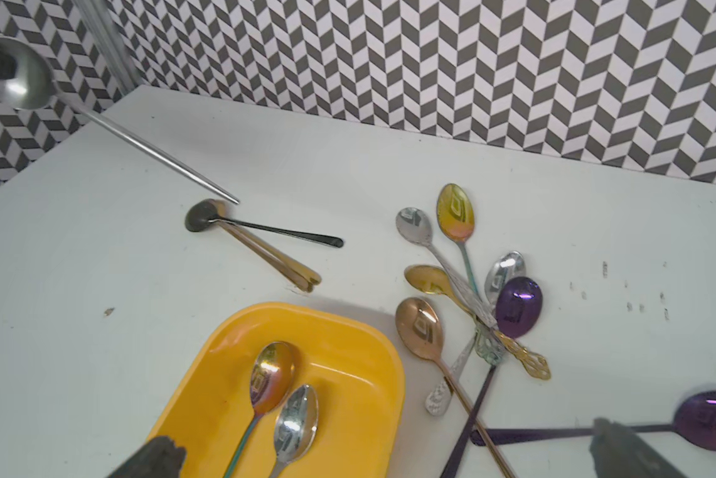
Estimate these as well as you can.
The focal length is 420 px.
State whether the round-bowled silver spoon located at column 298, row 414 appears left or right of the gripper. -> Left
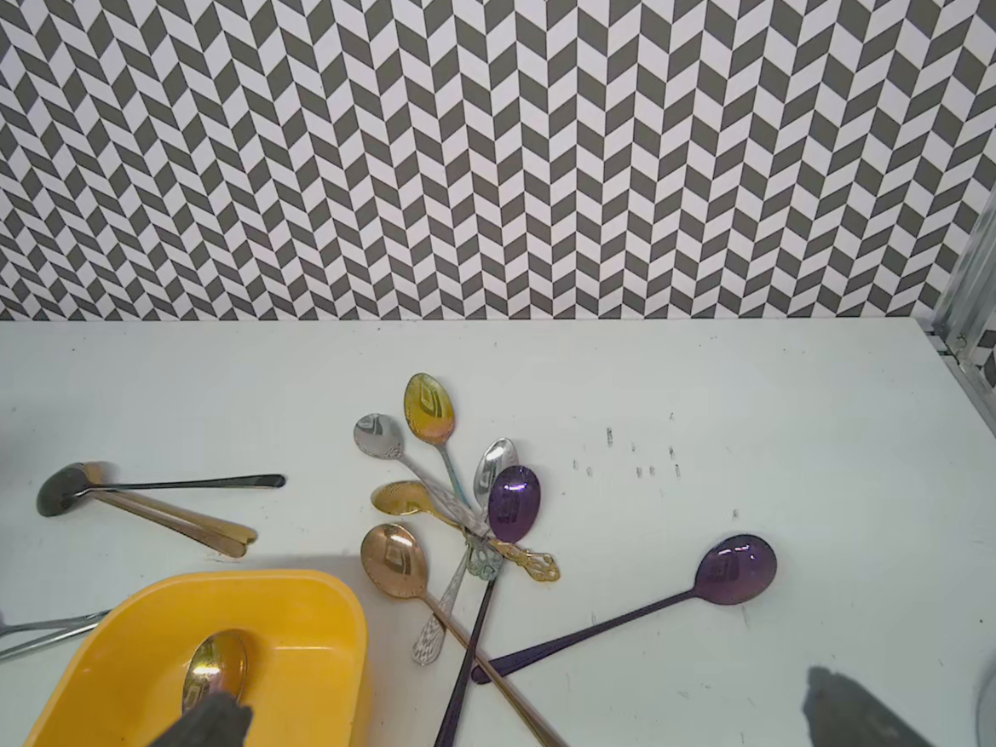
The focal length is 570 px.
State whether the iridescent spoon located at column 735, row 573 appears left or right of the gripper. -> Right
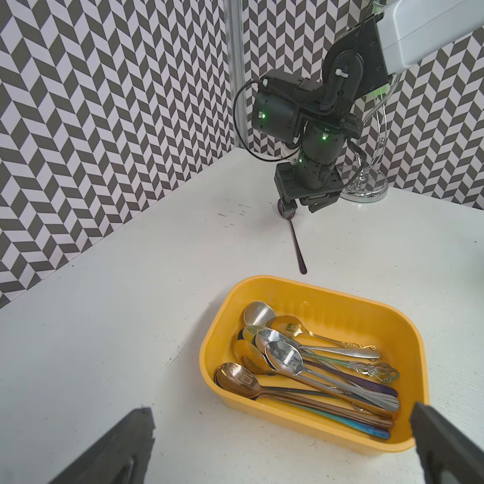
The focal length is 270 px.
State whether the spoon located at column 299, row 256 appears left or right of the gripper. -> Right
